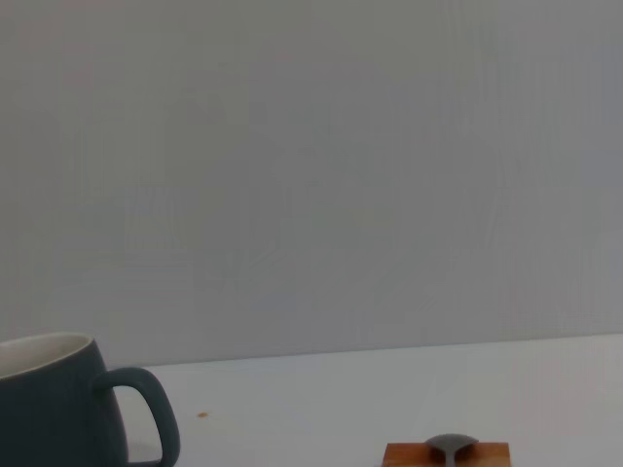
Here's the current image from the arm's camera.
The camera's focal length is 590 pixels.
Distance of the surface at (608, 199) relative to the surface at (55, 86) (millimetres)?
464 millimetres

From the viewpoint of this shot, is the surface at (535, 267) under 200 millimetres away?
No

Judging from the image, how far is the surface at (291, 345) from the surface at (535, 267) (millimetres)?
220 millimetres

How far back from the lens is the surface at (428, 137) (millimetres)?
475 millimetres

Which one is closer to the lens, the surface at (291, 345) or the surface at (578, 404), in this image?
The surface at (578, 404)

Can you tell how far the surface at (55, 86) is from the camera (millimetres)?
500 millimetres

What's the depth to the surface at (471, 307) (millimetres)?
501 millimetres

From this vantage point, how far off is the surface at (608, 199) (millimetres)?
476 millimetres

